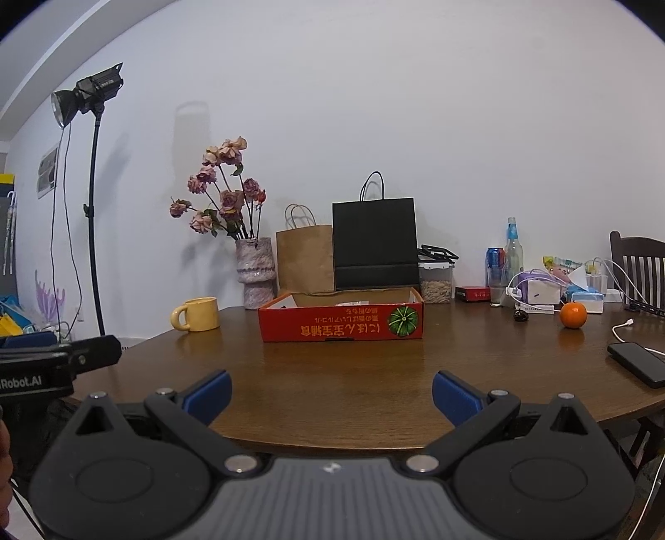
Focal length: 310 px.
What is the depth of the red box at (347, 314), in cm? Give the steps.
Physical span: about 32.5 cm
Edge pixels: (259, 318), (422, 312)
Apparent span = sqrt((422 - 259)^2 + (318 - 312)^2) = 163 px
Distance = focal length * physical span / apparent span = 310 * 32.5 / 163 = 61.8 cm
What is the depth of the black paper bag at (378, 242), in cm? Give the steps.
Physical span: about 25.4 cm
Edge pixels: (333, 245), (416, 241)
Apparent span = sqrt((416 - 333)^2 + (245 - 241)^2) = 83 px
Distance = focal length * physical span / apparent span = 310 * 25.4 / 83 = 94.9 cm
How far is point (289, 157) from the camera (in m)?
1.03
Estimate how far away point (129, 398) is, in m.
0.36
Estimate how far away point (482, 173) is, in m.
0.91
